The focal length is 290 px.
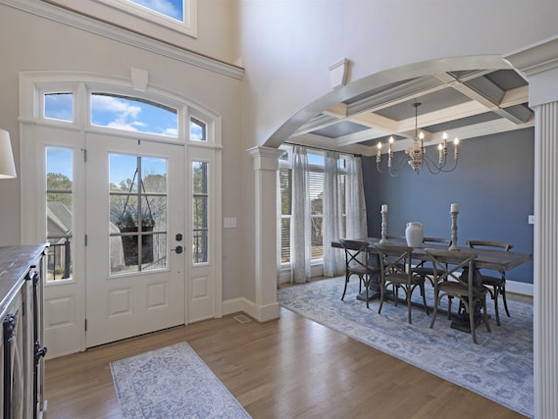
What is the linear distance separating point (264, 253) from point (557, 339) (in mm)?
2651

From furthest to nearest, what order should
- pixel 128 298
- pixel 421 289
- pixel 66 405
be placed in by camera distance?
pixel 421 289 → pixel 128 298 → pixel 66 405

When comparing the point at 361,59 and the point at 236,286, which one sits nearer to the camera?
the point at 361,59

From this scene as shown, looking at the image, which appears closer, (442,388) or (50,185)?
(442,388)

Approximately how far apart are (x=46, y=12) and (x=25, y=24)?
0.69 ft

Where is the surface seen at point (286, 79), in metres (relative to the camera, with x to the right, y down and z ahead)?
(0.09, -1.39, 3.11)

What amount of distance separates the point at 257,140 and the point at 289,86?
778mm

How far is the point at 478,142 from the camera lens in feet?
15.8

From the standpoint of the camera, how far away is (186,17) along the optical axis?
3.57 m

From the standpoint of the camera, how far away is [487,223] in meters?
4.69

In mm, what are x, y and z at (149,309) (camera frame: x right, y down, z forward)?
(-1405, 1089, 3193)

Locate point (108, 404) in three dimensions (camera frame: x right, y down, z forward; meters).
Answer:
(-1.18, 1.35, 2.03)

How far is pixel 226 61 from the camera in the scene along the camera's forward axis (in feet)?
12.6

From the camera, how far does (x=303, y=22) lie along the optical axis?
9.56 feet

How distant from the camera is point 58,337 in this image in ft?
8.89

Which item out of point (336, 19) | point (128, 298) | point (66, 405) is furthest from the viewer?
point (128, 298)

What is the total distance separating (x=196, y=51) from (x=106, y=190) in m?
1.95

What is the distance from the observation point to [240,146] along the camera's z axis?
380cm

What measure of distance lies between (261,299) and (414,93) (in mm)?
2961

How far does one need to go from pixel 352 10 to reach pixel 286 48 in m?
0.90

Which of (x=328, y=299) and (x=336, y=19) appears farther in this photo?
(x=328, y=299)

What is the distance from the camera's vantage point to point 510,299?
4.11m

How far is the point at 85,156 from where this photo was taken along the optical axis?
2842 millimetres
